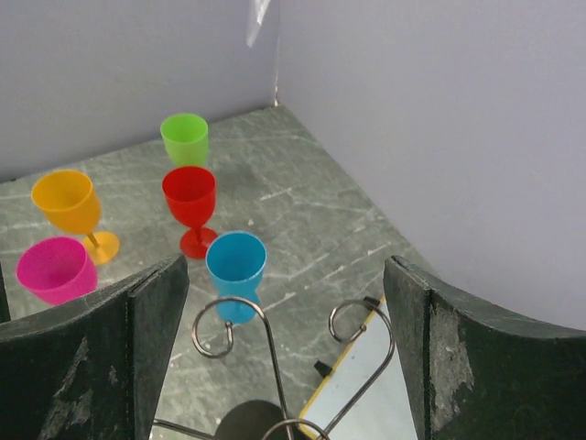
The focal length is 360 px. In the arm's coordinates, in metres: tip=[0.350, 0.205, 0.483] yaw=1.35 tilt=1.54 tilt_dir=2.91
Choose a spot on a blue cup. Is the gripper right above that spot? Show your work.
Blue cup: pixel (236, 254)
Going straight down, the gripper lands at: (262, 424)
Offset right in the picture ≈ -0.056 m
Offset up in the picture ≈ 0.217 m
Picture right, in the arm's axes = (cos(yaw), sin(yaw)) = (cos(1.35), sin(1.35)) = (0.219, 0.976)
Picture up, in the arm's axes = (-sin(yaw), cos(yaw)) = (-0.976, 0.219)
Move = offset right · picture right + offset up · picture up = -0.056 · (0.219, 0.976) + 0.217 · (-0.976, 0.219) = (-0.224, -0.007) m
New position = tip + move = (0.350, 0.205) + (-0.224, -0.007) = (0.126, 0.198) m
Distance to move = √((-0.224)² + (-0.007)²) = 0.224 m
Lined up (within 0.02 m)? 0.224 ≥ 0.02, so no
